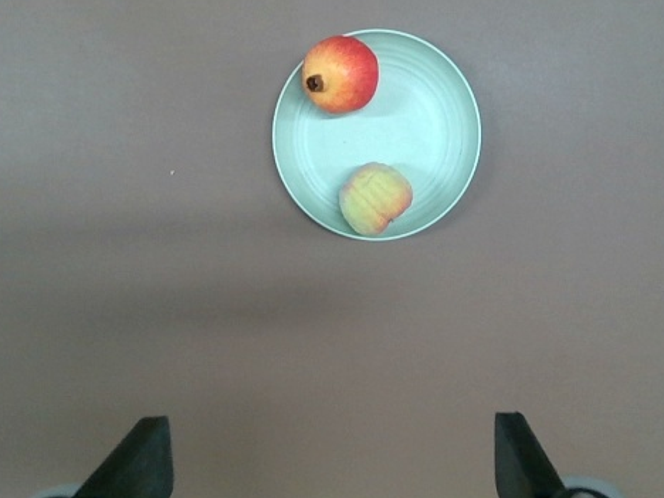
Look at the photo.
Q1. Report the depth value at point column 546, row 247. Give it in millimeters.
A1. Approximately 615 mm

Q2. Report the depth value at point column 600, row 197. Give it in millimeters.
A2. Approximately 597 mm

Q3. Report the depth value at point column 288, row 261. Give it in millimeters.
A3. Approximately 651 mm

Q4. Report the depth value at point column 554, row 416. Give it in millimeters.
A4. Approximately 656 mm

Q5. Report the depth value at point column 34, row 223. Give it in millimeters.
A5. Approximately 673 mm

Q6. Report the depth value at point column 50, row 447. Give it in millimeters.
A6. Approximately 733 mm

